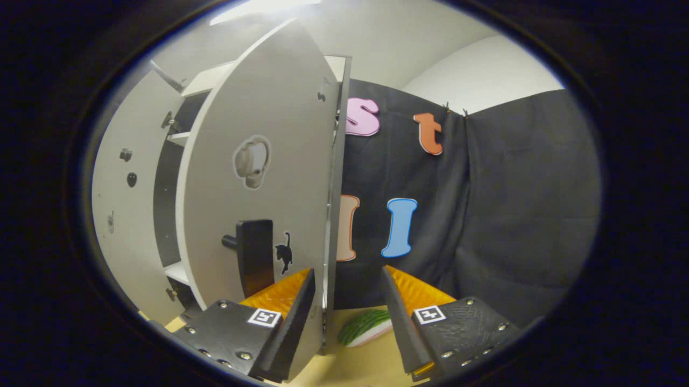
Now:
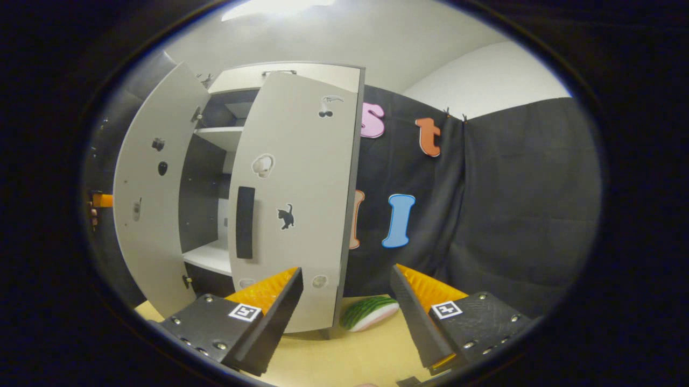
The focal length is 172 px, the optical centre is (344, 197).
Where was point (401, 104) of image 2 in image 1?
[396, 98]
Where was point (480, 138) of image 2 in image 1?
[483, 134]
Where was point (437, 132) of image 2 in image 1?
[437, 128]
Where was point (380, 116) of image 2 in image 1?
[374, 112]
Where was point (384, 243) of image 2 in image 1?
[384, 252]
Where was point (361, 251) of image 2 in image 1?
[359, 262]
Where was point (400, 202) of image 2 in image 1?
[401, 207]
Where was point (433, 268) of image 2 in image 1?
[438, 277]
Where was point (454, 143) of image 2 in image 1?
[456, 140]
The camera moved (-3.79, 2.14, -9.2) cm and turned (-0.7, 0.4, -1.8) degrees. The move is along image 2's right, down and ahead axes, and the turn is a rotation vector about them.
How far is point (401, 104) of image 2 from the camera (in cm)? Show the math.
Same point in image 1: (396, 98)
Lens distortion: too large to triangulate
Depth by eye ≈ 87.8 cm
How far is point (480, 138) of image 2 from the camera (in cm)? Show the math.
Same point in image 1: (483, 134)
Lens distortion: too large to triangulate
Depth by eye ≈ 87.1 cm
